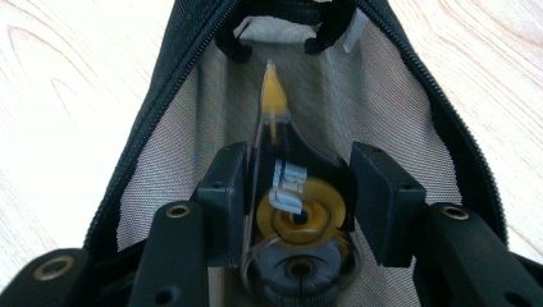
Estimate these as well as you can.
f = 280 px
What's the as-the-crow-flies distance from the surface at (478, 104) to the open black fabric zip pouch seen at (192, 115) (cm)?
15.6 centimeters
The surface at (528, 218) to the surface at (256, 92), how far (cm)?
15.5 centimeters
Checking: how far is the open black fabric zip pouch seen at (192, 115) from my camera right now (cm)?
14.5 centimeters
